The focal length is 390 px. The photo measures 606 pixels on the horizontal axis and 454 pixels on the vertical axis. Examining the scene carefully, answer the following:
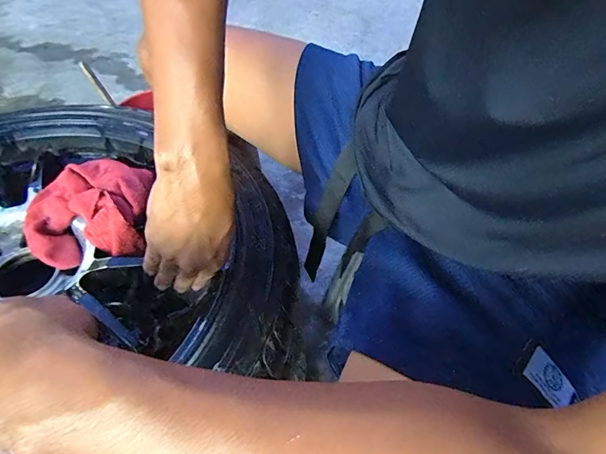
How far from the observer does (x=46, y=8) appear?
6.435ft

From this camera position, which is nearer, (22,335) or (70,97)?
(22,335)

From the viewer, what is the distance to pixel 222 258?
0.36m

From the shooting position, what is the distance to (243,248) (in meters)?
0.42

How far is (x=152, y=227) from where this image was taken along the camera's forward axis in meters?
0.34

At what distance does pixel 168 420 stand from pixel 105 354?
45 millimetres

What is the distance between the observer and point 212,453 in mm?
170

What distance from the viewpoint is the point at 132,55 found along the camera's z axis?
1.66 meters

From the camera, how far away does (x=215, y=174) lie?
31.1 cm

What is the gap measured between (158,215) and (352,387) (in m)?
0.21

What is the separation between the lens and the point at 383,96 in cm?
42.5

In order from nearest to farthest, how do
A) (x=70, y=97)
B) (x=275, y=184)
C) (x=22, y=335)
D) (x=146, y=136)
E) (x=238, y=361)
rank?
(x=22, y=335)
(x=238, y=361)
(x=146, y=136)
(x=275, y=184)
(x=70, y=97)

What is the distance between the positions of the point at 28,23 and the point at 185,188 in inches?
83.89

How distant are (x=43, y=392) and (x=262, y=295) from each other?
0.784ft

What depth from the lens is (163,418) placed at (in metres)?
0.17

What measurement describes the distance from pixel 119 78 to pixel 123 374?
160.2 centimetres

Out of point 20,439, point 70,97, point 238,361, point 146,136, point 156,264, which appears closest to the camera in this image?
point 20,439

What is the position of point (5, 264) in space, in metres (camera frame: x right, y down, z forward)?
(-0.343, 0.043, 0.463)

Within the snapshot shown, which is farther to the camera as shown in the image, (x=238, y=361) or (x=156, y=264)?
(x=156, y=264)

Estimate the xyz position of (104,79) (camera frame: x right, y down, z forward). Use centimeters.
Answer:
(-74.3, -55.2, 150.2)

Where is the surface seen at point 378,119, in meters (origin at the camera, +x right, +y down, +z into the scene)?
(0.081, -0.114, 0.416)

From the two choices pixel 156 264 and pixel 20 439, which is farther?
pixel 156 264

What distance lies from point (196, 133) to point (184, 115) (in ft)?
0.05
